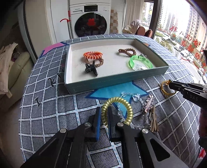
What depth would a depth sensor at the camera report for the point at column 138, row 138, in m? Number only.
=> 0.062
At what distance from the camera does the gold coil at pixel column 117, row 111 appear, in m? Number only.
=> 0.141
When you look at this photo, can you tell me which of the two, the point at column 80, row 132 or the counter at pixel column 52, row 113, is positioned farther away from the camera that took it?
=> counter at pixel column 52, row 113
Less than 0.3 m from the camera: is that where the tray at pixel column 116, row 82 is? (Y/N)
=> Y
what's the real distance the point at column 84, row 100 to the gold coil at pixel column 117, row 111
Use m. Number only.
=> 0.066
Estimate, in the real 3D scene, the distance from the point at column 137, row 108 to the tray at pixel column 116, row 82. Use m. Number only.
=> 0.069
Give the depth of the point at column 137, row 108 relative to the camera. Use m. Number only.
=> 0.144
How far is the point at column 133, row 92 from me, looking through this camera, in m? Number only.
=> 0.166
